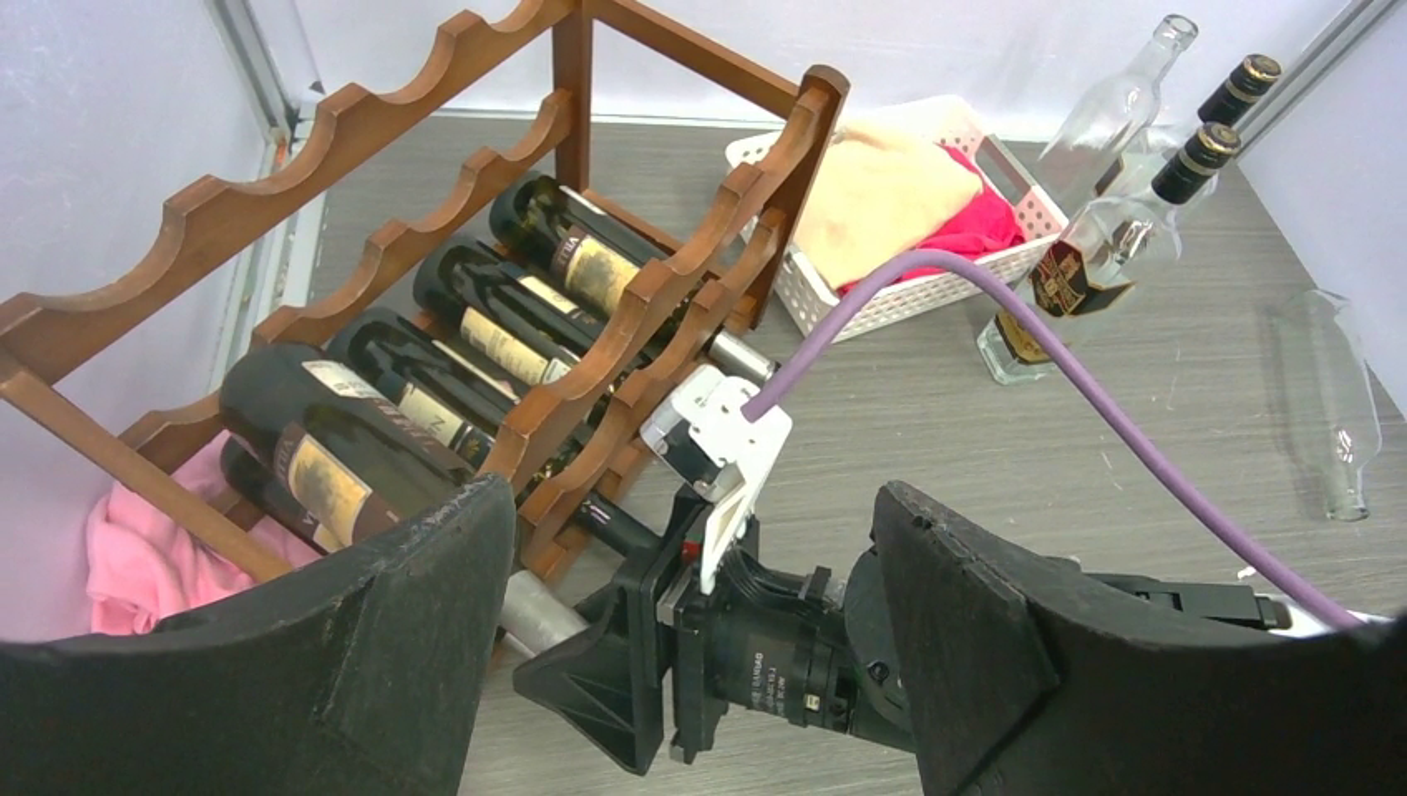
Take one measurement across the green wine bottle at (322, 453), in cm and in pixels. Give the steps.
True size ≈ 6.6 cm
Opposite edges: (289, 488), (378, 395)
Apparent size = sqrt((378 - 289)^2 + (488 - 395)^2) = 129 px
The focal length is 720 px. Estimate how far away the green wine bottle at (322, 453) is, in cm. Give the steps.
Depth = focal length * true size / apparent size = 720 * 6.6 / 129 = 36.8 cm
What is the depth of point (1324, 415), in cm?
73.0
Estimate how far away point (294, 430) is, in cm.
37.2
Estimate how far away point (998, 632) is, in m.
0.085
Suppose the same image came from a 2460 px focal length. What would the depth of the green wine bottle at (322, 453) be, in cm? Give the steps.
Depth = focal length * true size / apparent size = 2460 * 6.6 / 129 = 125.9 cm
